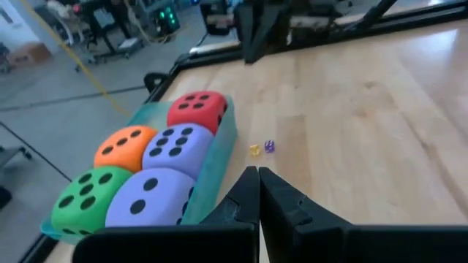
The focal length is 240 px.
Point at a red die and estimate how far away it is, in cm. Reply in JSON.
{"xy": [199, 108], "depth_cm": 34.6}
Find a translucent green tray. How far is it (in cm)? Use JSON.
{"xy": [150, 117], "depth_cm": 41.3}
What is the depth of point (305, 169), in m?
0.320
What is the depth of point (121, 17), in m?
4.032
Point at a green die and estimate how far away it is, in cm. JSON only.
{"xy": [82, 204], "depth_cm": 25.4}
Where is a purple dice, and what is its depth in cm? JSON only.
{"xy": [150, 201], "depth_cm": 23.6}
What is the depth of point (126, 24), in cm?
414.2
